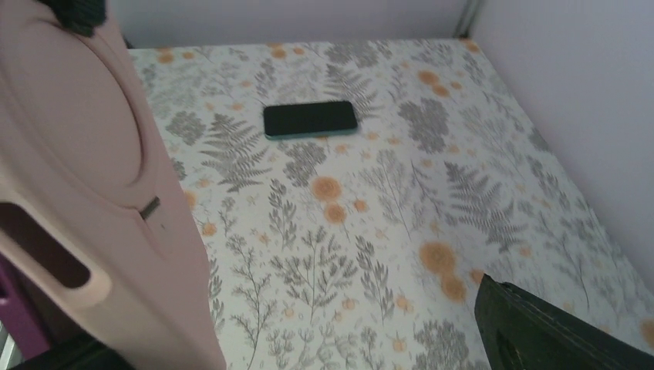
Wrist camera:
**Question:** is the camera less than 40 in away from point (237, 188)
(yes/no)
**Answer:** Yes

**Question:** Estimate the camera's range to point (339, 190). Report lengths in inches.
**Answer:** 18.3

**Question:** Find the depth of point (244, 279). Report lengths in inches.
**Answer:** 15.2

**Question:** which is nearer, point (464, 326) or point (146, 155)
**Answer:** point (146, 155)

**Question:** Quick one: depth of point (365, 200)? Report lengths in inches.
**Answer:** 18.1

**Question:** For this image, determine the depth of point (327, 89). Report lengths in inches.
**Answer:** 22.9

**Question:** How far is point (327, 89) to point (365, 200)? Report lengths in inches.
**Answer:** 9.1

